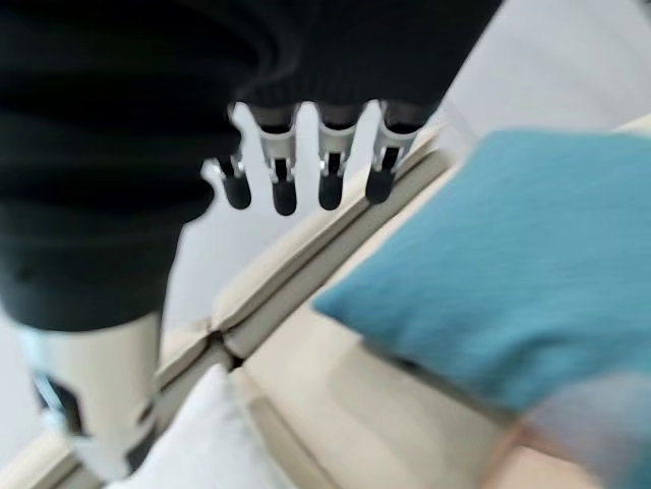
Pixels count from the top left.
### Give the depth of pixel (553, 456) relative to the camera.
Roughly 17.6 centimeters from the viewpoint.

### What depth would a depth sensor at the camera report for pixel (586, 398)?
That's 15.4 centimeters.

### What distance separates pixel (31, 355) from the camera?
Looks like 7.4 centimeters.

